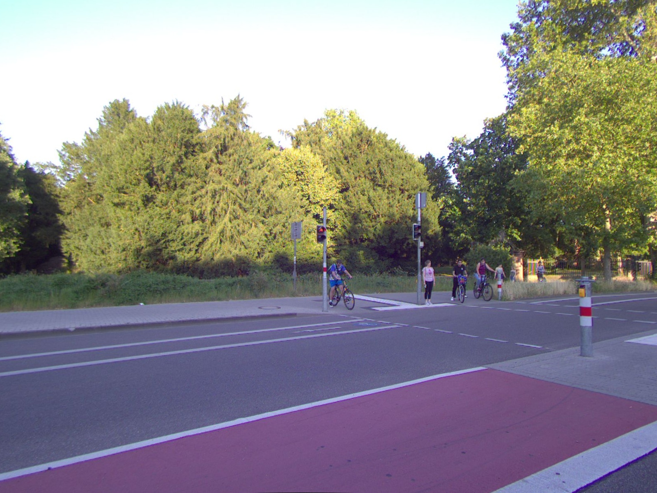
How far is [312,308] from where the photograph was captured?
44.3ft

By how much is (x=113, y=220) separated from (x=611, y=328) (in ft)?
108

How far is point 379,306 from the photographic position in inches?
579

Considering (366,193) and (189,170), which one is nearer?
(189,170)

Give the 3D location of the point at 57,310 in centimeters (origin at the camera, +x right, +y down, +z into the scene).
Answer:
(-836, 189, 1199)

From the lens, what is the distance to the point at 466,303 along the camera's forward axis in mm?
15708

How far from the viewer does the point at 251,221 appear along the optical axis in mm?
35005

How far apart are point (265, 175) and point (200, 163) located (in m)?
5.62

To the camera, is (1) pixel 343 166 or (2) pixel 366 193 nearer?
(2) pixel 366 193

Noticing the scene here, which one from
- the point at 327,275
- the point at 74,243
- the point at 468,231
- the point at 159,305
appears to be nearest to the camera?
the point at 159,305

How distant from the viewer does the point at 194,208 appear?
33.4m

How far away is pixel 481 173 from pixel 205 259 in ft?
109

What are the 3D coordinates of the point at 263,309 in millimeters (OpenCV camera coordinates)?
(-2019, 1881, 12454)

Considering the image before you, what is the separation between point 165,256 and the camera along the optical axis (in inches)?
1425

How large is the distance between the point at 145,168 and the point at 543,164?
28368 mm

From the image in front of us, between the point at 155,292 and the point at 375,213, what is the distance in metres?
26.8

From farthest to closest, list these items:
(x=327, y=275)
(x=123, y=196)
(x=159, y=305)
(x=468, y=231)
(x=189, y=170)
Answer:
(x=468, y=231), (x=189, y=170), (x=123, y=196), (x=327, y=275), (x=159, y=305)

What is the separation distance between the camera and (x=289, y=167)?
39.5 m

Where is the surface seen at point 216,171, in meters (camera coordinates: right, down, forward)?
(-10.04, -6.45, 35.59)

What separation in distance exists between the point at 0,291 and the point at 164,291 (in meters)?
5.21

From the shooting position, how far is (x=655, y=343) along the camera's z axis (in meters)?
7.60

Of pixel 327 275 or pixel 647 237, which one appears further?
pixel 647 237

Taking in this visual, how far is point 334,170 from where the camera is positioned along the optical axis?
46191 millimetres
